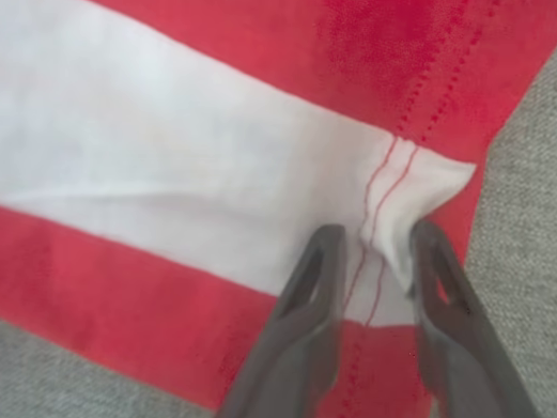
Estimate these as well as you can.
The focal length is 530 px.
The actual distance between point (427,138) and the hem at (397,168) is close to 0.8 cm.
Between point (555,340) and point (243,199), the distance is 6.8 cm.
From the viewpoint of this photo, the hem at (397,168) is 10.0 cm away.
